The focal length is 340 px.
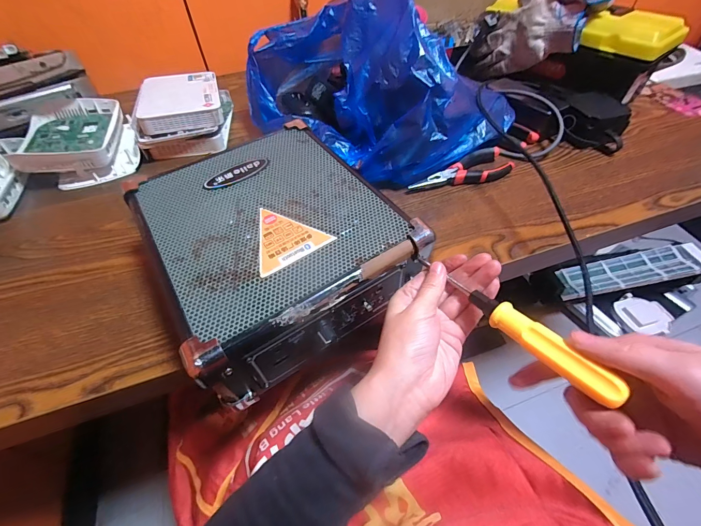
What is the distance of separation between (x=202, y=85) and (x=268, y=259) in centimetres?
43.6

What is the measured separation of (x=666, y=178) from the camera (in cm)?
46.4

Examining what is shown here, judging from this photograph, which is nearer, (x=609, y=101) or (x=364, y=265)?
(x=364, y=265)

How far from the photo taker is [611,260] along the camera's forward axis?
41.81 inches

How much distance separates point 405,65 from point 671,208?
0.38 m

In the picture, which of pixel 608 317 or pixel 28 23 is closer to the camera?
pixel 28 23

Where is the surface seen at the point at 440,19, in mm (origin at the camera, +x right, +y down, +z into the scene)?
(208, -567, 782)

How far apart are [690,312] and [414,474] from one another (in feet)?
4.21

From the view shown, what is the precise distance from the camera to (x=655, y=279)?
971 mm

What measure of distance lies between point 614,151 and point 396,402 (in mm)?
528

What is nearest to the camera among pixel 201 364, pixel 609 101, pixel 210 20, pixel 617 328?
pixel 201 364

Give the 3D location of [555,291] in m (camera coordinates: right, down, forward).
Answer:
(0.649, 0.092, 1.064)

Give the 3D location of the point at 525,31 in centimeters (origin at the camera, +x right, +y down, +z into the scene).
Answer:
(29.8, -39.4, 57.3)

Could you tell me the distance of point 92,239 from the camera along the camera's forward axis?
42.3 centimetres

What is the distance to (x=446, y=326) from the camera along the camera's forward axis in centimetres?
26.5

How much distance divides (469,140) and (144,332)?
1.570 ft

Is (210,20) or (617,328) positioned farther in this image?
(617,328)

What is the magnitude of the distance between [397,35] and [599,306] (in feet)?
3.35

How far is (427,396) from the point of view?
0.752ft

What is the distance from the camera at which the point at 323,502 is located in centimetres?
21.0

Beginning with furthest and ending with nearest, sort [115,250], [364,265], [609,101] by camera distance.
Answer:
1. [609,101]
2. [115,250]
3. [364,265]

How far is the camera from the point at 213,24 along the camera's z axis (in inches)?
31.24

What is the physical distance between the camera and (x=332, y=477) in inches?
8.33
